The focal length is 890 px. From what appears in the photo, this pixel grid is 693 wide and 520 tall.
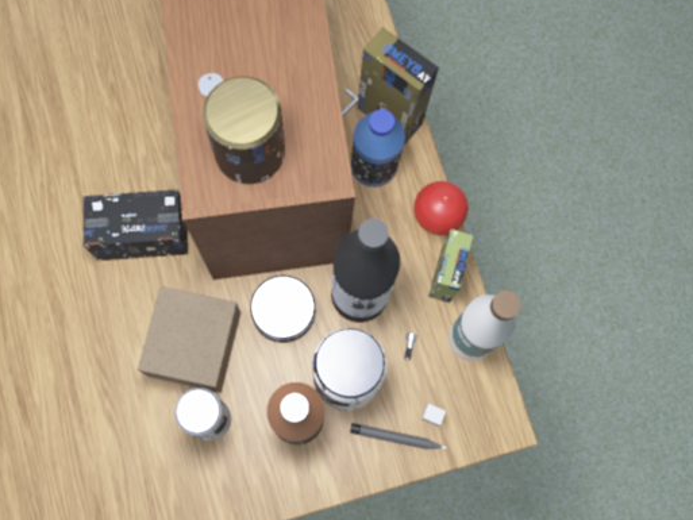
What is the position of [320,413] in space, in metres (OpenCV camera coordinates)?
(-0.030, 0.177, 1.023)

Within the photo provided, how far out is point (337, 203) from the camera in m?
0.935

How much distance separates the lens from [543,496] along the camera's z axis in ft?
6.153

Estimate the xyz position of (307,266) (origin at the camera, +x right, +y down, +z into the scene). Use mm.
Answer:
(-52, 9, 1188)

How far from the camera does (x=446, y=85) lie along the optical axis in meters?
2.098

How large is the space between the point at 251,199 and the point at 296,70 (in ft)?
0.502

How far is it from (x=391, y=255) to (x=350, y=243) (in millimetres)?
46

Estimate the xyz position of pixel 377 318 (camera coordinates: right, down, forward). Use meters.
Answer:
(0.041, 0.077, 1.178)

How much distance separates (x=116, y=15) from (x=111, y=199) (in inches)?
12.48

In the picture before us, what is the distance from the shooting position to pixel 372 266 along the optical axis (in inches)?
37.65

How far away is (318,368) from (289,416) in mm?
69

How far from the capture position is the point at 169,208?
1124 mm

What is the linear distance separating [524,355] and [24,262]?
44.85 inches

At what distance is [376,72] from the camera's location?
1.108 meters

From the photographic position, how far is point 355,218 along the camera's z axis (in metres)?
1.211

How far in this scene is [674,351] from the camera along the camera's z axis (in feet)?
6.430

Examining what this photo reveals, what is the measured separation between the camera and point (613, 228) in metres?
2.025
